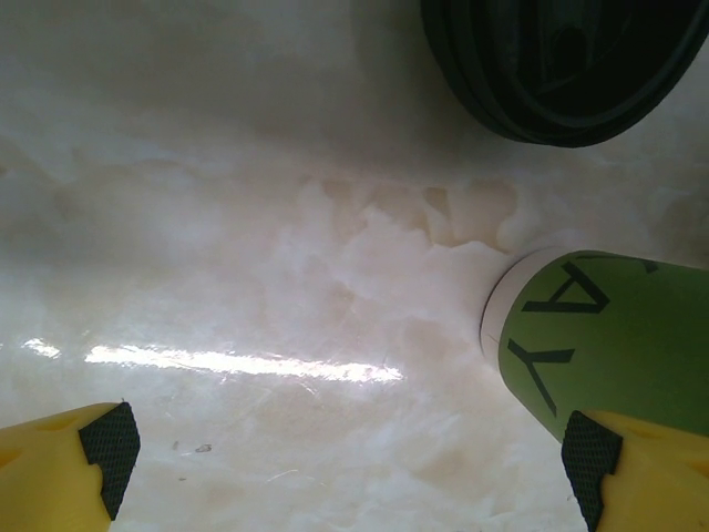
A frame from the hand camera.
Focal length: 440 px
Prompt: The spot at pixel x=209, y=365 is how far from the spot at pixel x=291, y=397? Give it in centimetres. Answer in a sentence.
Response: Taking depth into account, the spot at pixel x=291, y=397 and the spot at pixel x=209, y=365 are 3.3 centimetres apart.

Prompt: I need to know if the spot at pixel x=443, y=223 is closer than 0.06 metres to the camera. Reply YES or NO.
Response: NO

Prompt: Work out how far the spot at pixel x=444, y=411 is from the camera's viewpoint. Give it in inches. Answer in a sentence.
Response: The range from the camera to the spot at pixel x=444, y=411 is 7.3 inches.

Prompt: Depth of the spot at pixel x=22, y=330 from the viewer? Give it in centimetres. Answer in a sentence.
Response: From the lens, the spot at pixel x=22, y=330 is about 12.5 centimetres away.

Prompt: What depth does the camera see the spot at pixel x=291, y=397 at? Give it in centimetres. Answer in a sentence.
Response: Measured from the camera, the spot at pixel x=291, y=397 is 15.9 centimetres away.

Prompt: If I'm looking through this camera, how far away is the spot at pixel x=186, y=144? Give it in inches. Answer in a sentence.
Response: The spot at pixel x=186, y=144 appears at a camera distance of 4.9 inches.

